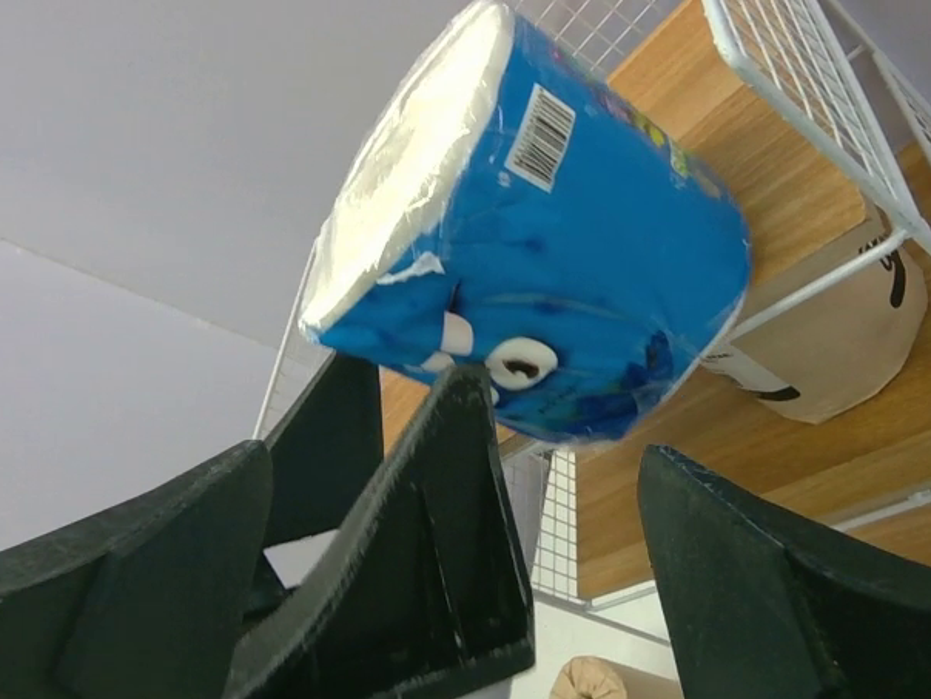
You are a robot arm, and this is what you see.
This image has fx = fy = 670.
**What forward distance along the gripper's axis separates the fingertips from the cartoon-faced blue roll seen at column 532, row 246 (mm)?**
52 millimeters

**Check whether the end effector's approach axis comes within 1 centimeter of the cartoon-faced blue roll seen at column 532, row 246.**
No

